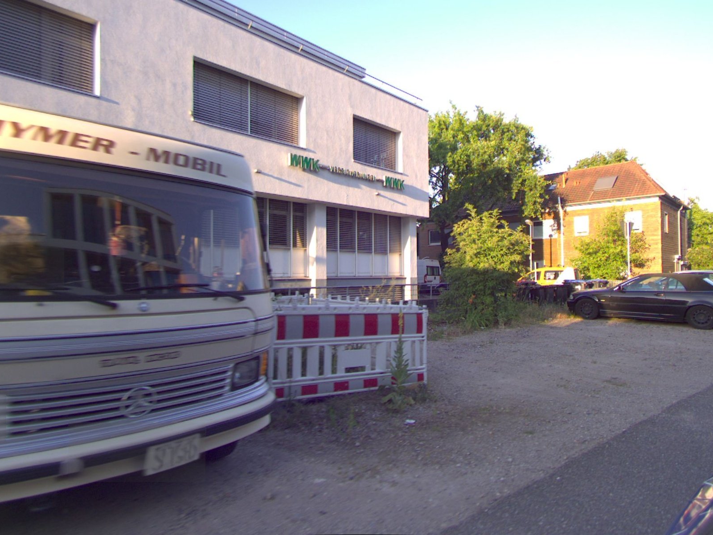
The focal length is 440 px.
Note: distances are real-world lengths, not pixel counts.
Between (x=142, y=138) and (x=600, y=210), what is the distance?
105 feet

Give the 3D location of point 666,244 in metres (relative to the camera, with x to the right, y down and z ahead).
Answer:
(19.31, -1.41, 27.19)

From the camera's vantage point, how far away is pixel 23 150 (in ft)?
8.07

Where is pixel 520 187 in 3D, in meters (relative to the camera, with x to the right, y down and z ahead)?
(11.10, -5.20, 29.70)

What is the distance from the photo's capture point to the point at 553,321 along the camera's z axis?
1225 centimetres

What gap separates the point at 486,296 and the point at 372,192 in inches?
281

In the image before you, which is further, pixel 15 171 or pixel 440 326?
pixel 440 326

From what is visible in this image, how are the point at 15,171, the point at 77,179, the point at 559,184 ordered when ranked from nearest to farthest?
the point at 15,171, the point at 77,179, the point at 559,184

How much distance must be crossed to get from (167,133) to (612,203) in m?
31.7

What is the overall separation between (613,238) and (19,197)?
2854 centimetres

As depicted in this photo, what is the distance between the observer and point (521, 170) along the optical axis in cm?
2750

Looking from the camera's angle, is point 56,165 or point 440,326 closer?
point 56,165

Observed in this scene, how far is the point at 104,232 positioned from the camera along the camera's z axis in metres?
4.12

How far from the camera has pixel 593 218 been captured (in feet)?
97.2

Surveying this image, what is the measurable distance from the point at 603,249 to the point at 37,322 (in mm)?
29216

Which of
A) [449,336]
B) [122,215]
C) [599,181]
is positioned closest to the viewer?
[122,215]

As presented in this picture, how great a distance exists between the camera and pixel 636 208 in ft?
91.5

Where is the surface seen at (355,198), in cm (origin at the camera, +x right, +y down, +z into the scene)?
(-4, -250, 1668)

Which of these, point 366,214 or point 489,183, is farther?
point 489,183

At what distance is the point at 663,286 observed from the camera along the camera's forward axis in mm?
11586

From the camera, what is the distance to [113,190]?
9.50ft

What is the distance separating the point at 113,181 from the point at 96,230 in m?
1.51

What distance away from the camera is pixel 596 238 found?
85.9 feet
